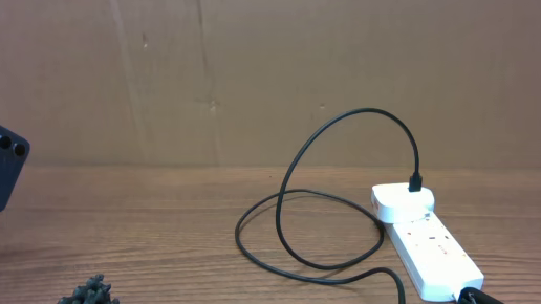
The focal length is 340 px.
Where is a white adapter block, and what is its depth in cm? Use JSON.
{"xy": [444, 272], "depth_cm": 32.9}
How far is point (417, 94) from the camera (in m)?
0.56
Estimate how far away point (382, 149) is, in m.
0.60
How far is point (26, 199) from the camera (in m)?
0.54
